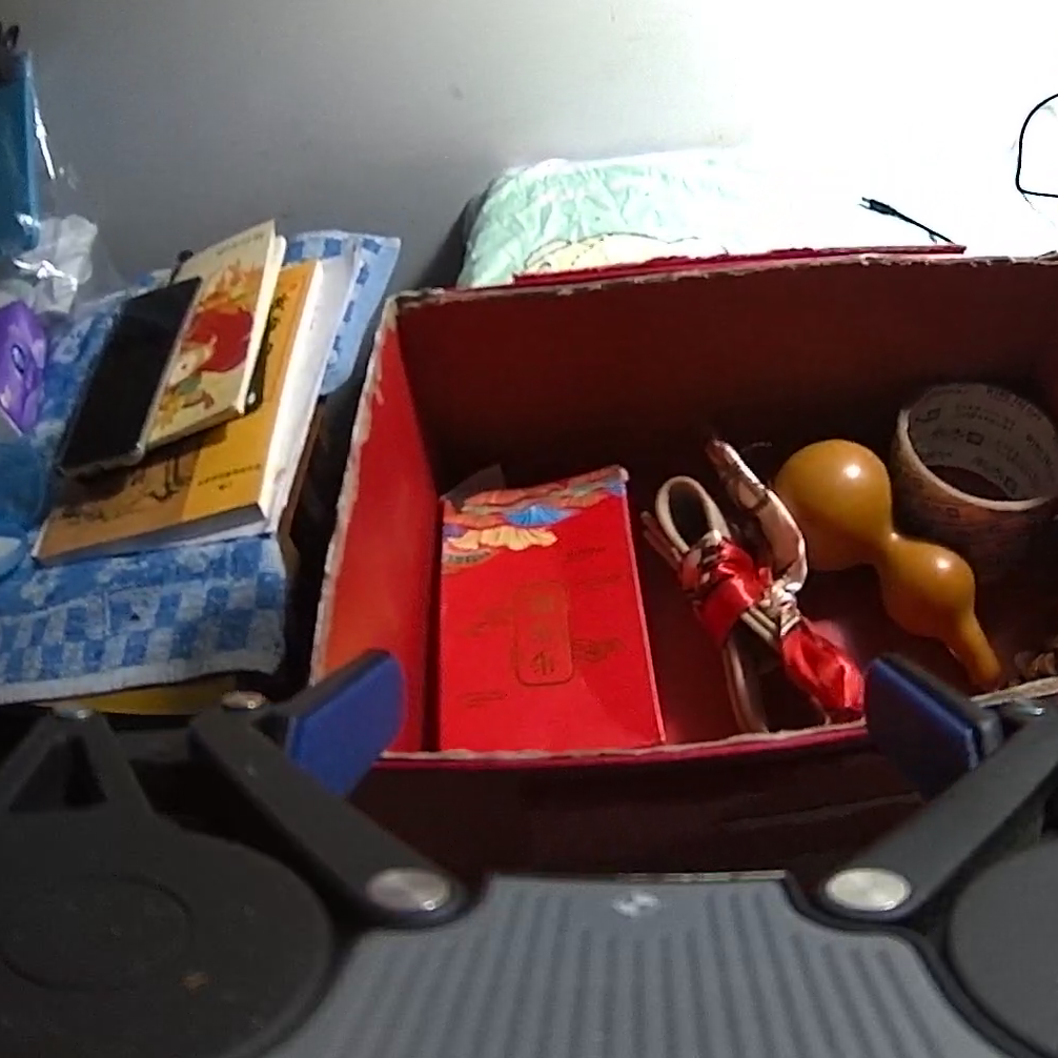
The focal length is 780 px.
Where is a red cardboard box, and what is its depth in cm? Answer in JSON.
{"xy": [544, 663], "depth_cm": 28.7}
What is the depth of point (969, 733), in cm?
9.8
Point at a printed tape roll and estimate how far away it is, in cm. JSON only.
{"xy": [994, 434], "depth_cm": 36.7}
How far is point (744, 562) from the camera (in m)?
0.32
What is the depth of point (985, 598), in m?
0.34
